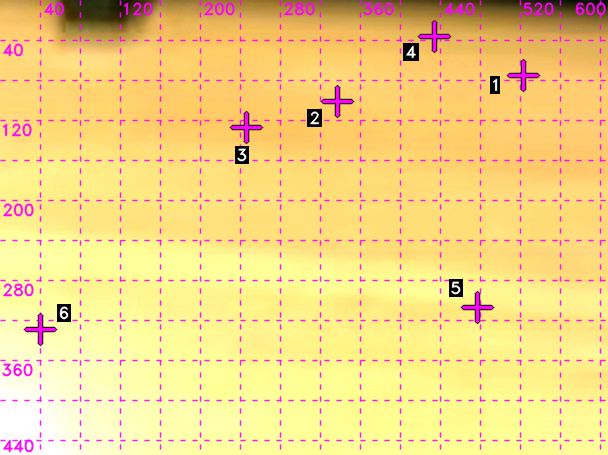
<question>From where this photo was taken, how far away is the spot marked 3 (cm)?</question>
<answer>52.2 cm</answer>
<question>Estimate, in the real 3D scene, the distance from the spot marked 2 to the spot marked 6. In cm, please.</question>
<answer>23.4 cm</answer>
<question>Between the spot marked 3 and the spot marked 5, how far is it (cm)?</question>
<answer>17.8 cm</answer>
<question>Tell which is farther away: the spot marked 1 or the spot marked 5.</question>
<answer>The spot marked 1</answer>
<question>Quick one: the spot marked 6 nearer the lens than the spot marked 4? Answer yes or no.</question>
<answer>Yes</answer>
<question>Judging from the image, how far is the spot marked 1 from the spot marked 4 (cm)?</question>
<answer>6.5 cm</answer>
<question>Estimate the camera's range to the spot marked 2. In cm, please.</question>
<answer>54.0 cm</answer>
